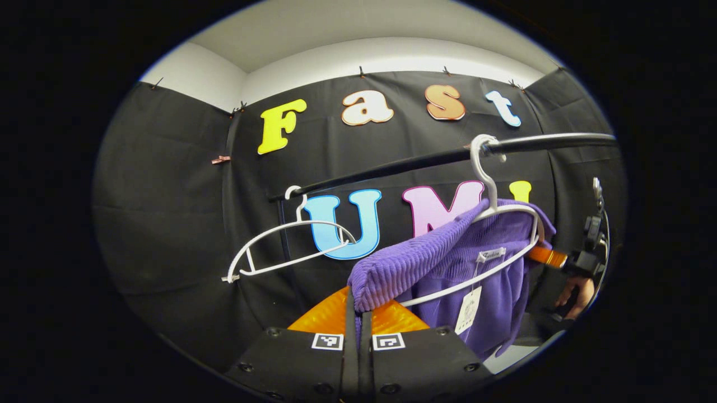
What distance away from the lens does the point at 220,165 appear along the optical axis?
764mm

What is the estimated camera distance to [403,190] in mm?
663

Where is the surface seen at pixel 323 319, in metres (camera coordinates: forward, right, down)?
(0.087, -0.022, 0.080)

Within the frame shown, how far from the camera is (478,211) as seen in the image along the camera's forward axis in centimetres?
15.2

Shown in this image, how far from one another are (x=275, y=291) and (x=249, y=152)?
33.44 inches

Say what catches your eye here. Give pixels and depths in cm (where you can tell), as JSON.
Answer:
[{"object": "empty hanger", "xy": [285, 246]}, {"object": "purple garment", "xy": [448, 263], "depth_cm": 15.6}, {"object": "white hanger", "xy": [513, 257]}, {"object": "black rail", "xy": [425, 159], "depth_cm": 19.1}]

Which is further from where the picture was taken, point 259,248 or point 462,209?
point 259,248

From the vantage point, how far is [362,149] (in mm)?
703

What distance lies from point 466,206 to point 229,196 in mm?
1117

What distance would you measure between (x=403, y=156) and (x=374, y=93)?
0.404 meters

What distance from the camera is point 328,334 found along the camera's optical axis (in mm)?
68

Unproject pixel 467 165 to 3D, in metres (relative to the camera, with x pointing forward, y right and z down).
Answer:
(0.623, 0.443, -0.181)

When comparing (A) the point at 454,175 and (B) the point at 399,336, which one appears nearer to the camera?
(B) the point at 399,336

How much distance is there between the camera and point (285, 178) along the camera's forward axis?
747mm

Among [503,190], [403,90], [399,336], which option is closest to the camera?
[399,336]

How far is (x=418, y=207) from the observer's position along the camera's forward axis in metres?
0.637

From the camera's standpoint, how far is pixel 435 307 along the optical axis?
0.142 m

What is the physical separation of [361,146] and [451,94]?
1.917 feet
